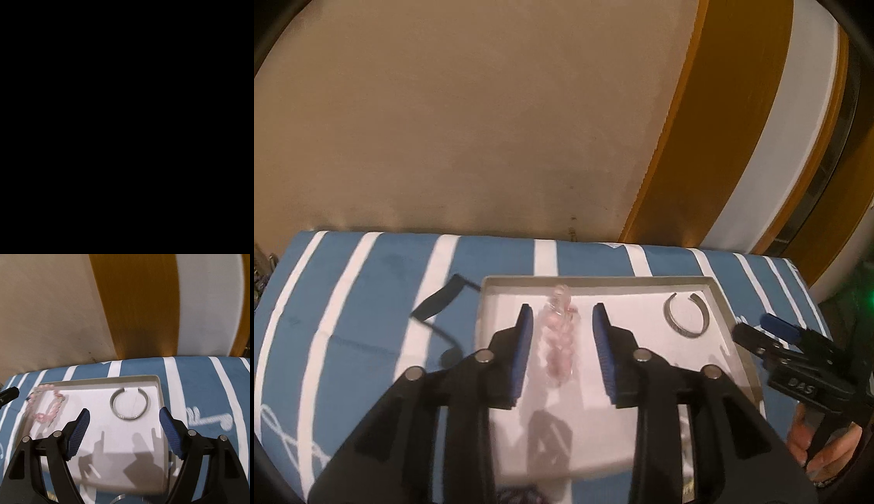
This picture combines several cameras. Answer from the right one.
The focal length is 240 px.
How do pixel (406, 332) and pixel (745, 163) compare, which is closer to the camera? pixel (406, 332)
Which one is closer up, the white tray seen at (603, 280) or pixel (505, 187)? white tray seen at (603, 280)
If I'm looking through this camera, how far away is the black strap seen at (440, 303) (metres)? 0.227
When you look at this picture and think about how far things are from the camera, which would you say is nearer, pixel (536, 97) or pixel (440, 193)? pixel (536, 97)
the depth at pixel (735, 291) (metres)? 0.320
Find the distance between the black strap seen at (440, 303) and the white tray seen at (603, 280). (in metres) 0.181
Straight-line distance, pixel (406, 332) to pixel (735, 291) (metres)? 0.465
